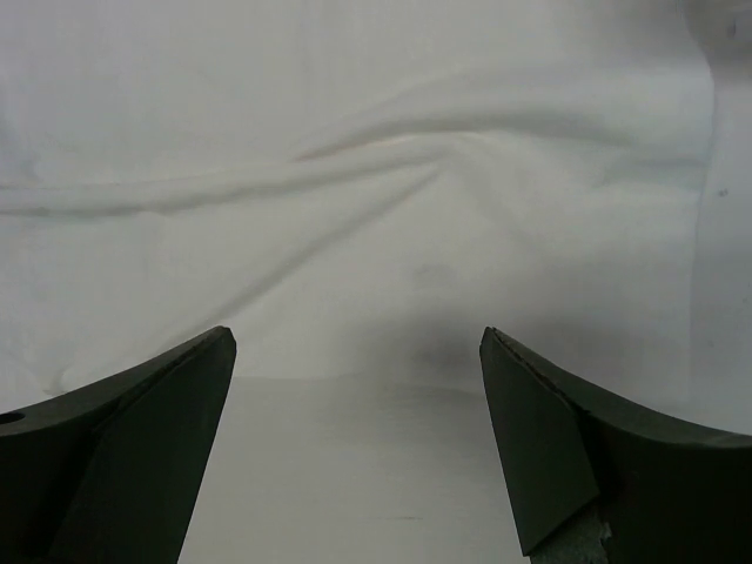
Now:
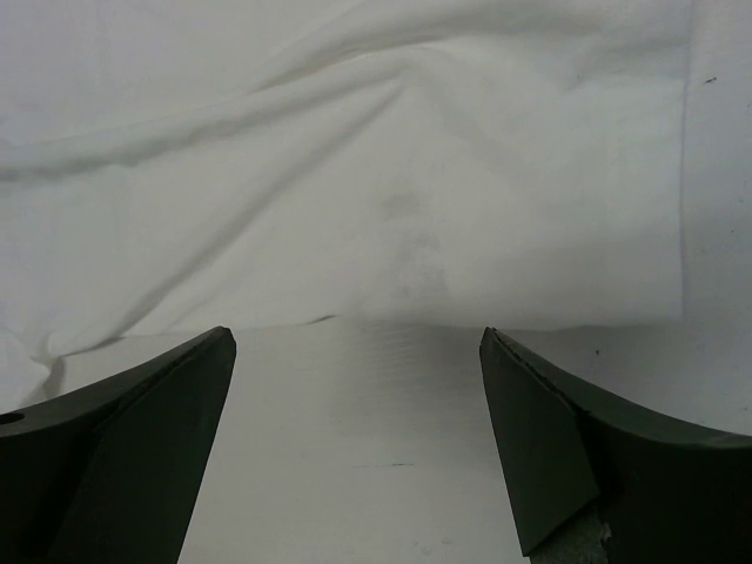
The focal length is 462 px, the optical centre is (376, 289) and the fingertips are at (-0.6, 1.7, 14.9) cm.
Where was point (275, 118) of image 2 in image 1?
[316, 186]
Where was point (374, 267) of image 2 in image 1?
[399, 330]
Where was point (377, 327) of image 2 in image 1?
[399, 386]
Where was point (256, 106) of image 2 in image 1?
[298, 173]
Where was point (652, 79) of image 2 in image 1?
[672, 188]
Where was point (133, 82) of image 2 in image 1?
[175, 138]
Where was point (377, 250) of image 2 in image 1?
[404, 315]
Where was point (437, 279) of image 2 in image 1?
[460, 346]
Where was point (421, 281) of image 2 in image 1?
[444, 347]
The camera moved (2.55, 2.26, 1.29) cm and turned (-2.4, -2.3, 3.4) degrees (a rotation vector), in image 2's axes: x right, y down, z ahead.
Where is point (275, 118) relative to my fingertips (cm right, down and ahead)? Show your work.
In image 1: (316, 186)
Lens distortion: small
With the camera's turn undone = (316, 186) rotated by (2.4, 2.3, -3.4) degrees = (328, 169)
Shift in x = 328 − 275 = 53 px
Pixels from centre = 328 − 376 = -48 px
Depth = (focal length × move right − pixels from centre × move ahead) / shift = (462 × 2.55 − (-48) × 1.29) / 53 = (1178.1 − (-61.92)) / 53 = 1240.02 / 53 = 23.4 cm
Right of the camera = (x − centre x) × depth / focal length = (275 − 376) × 23.4 / 462 = -5.1 cm
Down from the camera = (y − centre y) × depth / focal length = (118 − 289) × 23.4 / 462 = -8.7 cm
From the fingertips = (right, down, depth) − fingertips = (-5.1, -8.7, 23.4) − (-0.6, 1.7, 14.9) = (-4.5, -10.4, 8.5) cm
Between the fingers? no
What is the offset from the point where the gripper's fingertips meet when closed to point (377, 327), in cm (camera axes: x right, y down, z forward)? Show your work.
In image 1: (399, 386)
Lens distortion: small
With the camera's turn undone = (399, 386) rotated by (2.4, 2.3, -3.4) degrees = (422, 364)
Shift in x = 422 − 377 = 45 px
Pixels from centre = 422 − 376 = 46 px
Depth = (focal length × move right − pixels from centre × move ahead) / shift = (462 × 2.55 − 46 × 1.29) / 45 = (1178.1 − 59.34) / 45 = 1118.76 / 45 = 24.9 cm
Right of the camera = (x − centre x) × depth / focal length = (377 − 376) × 24.9 / 462 = 0.1 cm
Down from the camera = (y − centre y) × depth / focal length = (327 − 289) × 24.9 / 462 = 2.0 cm
From the fingertips = (right, down, depth) − fingertips = (0.1, 2.0, 24.9) − (-0.6, 1.7, 14.9) = (0.7, 0.3, 10.0) cm
Between the fingers? no
